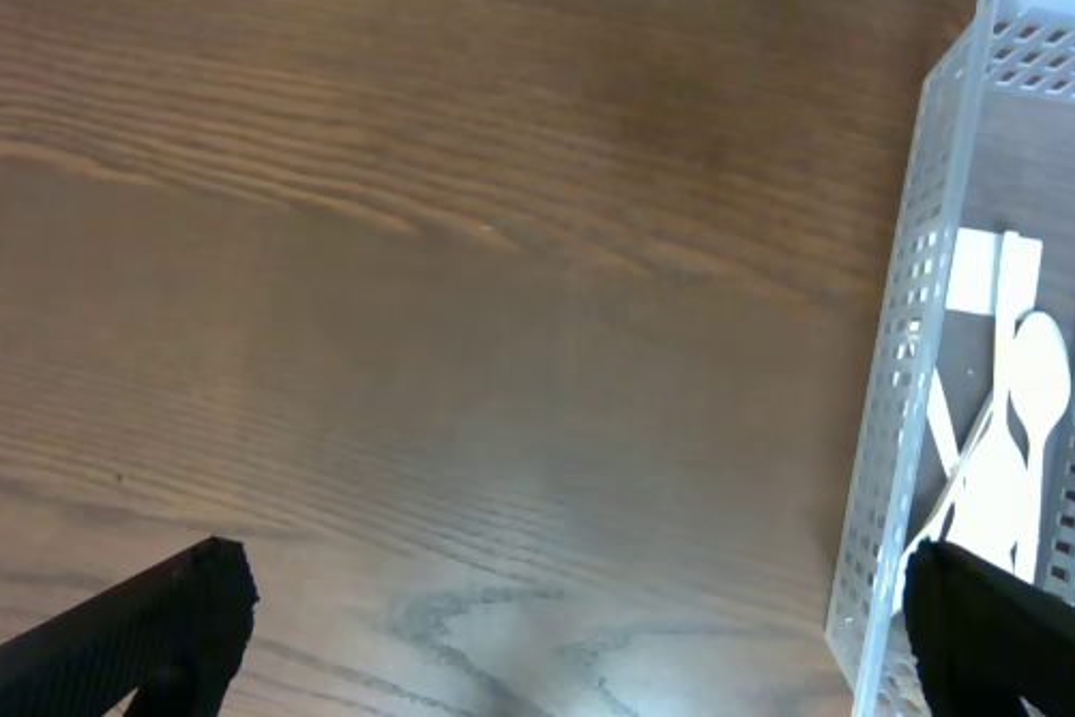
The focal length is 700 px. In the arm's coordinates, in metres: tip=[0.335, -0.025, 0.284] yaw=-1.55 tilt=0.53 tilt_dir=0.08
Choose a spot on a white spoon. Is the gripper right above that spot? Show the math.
White spoon: pixel (1039, 344)
Where the gripper would land: (585, 429)
Offset right in the image ~ 0.243 m
Offset up in the image ~ 0.047 m
Image right, in the arm's axes = (cos(yaw), sin(yaw)) = (cos(-1.55), sin(-1.55)) = (0.021, -1.000)
Image up, in the arm's axes = (-sin(yaw), cos(yaw)) = (1.000, 0.021)
Move = offset right * image right + offset up * image up = 0.243 * (0.021, -1.000) + 0.047 * (1.000, 0.021) = (0.052, -0.242) m
New position = tip + move = (0.335, -0.025) + (0.052, -0.242) = (0.387, -0.267) m
Distance to move = sqrt(0.052**2 + (-0.242)**2) = 0.248 m
Lined up (within 0.02 m)? 0.248 >= 0.02, so no
